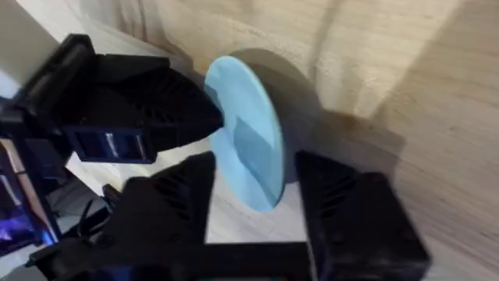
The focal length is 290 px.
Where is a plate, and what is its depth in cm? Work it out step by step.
Position in the image: (248, 133)
Opposite edges: (218, 58), (270, 208)
Size in the image = sqrt((270 - 218)**2 + (208 - 58)**2) = 159 px
Physical size ~ 11.3 cm
Depth = focal length * physical size / size in the image = 290 * 11.3 / 159 = 20.6 cm
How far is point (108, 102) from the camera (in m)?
0.197
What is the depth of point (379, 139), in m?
0.174
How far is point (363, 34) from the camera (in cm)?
15.4
